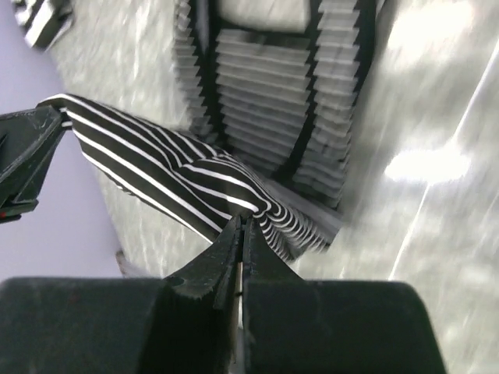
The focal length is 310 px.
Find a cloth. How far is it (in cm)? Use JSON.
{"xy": [188, 178], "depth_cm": 17.5}
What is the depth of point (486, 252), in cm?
18.7
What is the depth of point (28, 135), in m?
0.203
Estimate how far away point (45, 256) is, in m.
0.654
